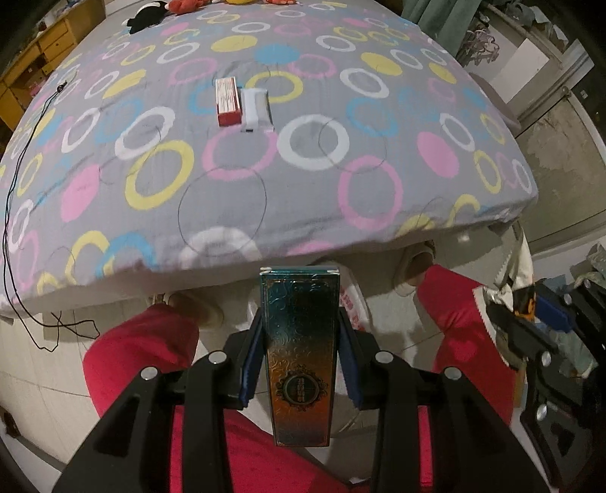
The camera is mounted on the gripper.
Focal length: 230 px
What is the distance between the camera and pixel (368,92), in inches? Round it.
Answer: around 14 in
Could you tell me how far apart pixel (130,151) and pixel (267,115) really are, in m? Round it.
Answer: around 0.21 m
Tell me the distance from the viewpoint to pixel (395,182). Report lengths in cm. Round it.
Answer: around 30 cm
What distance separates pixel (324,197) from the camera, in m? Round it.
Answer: around 0.27 m
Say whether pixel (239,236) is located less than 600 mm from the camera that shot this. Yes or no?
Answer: yes
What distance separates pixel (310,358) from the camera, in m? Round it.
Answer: around 0.10 m
